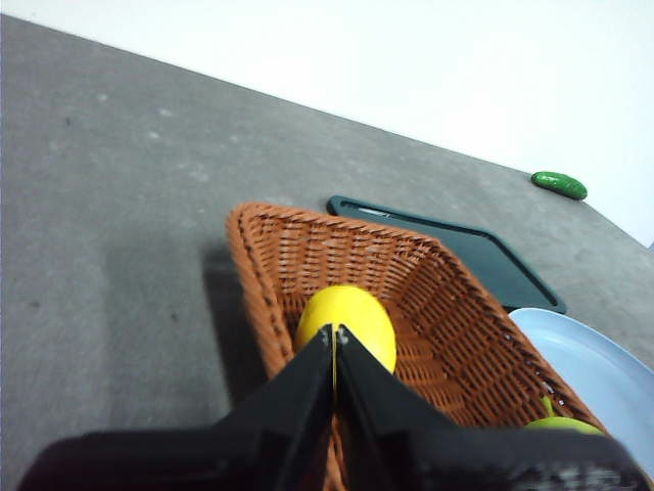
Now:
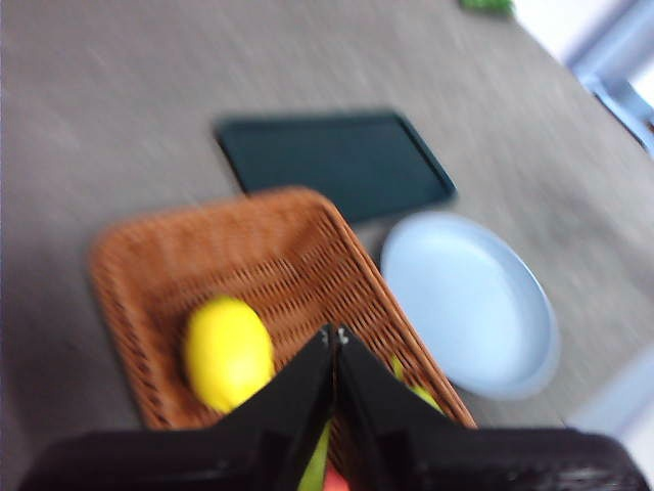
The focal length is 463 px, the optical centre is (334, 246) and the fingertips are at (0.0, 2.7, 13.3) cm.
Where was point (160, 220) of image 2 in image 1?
[294, 206]
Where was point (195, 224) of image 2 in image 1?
[321, 223]
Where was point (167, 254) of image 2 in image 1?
[291, 244]
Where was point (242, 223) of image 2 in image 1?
[361, 242]
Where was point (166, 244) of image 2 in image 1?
[292, 234]
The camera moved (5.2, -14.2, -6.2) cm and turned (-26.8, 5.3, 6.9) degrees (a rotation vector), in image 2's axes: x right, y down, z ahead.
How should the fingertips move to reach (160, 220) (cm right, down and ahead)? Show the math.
Same point in image 1: (294, 206)
Lens distortion: small
Without the rotation = (294, 206) rotated by (26.8, -5.3, -6.9) degrees = (219, -33)
Shift in y = -33 - 220 = -253 px
Pixels from centre = -33 - 246 = -279 px
Depth = (focal length × move down - pixels from centre × move ahead) / shift = (463 × (-14.2) - (-279) × (-6.2)) / (-253) = (-6574.6 - 1729.8) / (-253) = -8304.4 / (-253) = 32.8 cm
Right of the camera = (x - centre x) × depth / focal length = (160 - 334) × 32.8 / 463 = -12.3 cm
Down from the camera = (y - centre y) × depth / focal length = (220 - 246) × 32.8 / 463 = -1.8 cm
Offset = (right, down, depth) - fingertips = (-12.3, -1.8, 32.8) - (0.0, 2.7, 13.3) = (-12.3, -4.5, 19.5) cm
Is that point where the fingertips would close? no
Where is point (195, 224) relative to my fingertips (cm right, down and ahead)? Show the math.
Same point in image 1: (321, 223)
Lens distortion: small
Without the rotation = (321, 223) rotated by (26.8, -5.3, -6.9) degrees = (254, -13)
Shift in y = -13 - 224 = -237 px
Pixels from centre = -13 - 246 = -259 px
Depth = (focal length × move down - pixels from centre × move ahead) / shift = (463 × (-14.2) - (-259) × (-6.2)) / (-237) = (-6574.6 - 1605.8) / (-237) = -8180.4 / (-237) = 34.5 cm
Right of the camera = (x - centre x) × depth / focal length = (195 - 334) × 34.5 / 463 = -10.4 cm
Down from the camera = (y - centre y) × depth / focal length = (224 - 246) × 34.5 / 463 = -1.6 cm
Offset = (right, down, depth) - fingertips = (-10.4, -1.6, 34.5) - (0.0, 2.7, 13.3) = (-10.4, -4.3, 21.2) cm
Is that point where the fingertips would close? no
